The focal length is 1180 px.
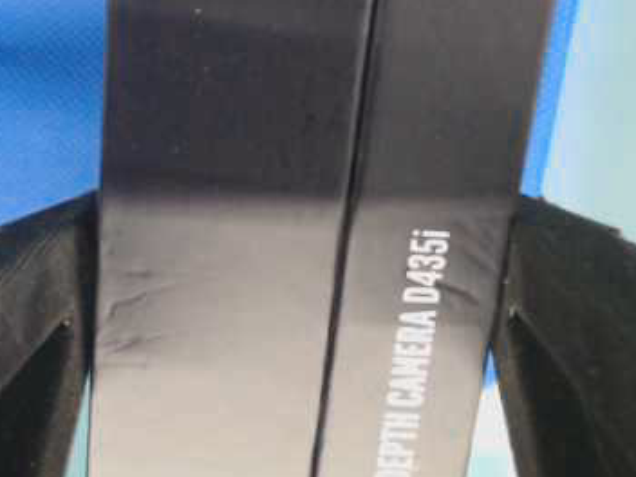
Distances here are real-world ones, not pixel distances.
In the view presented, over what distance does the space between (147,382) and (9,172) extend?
95 mm

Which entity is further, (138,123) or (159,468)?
(159,468)

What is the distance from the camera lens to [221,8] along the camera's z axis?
12.7 cm

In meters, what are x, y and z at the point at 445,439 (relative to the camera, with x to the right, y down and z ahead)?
(0.016, 0.026, 0.152)

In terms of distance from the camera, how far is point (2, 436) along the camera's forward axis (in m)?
0.127

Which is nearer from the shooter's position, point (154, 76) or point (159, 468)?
point (154, 76)

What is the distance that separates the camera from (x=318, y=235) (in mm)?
139

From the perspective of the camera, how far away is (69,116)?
0.223 metres

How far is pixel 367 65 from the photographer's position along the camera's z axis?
0.426ft

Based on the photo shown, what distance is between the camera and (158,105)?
0.431ft

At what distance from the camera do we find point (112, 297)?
143mm

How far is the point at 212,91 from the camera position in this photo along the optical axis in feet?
0.429

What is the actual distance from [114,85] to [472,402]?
5.9 cm

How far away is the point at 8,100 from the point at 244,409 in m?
0.101

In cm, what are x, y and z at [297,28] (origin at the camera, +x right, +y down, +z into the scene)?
(-0.2, -2.3, 12.8)

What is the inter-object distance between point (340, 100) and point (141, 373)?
43 mm

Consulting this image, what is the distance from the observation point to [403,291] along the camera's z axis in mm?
142

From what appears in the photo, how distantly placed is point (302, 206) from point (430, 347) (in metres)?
0.025

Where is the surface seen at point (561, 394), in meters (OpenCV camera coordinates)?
(0.027, 0.017, 0.131)

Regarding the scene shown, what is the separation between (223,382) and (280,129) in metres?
0.035
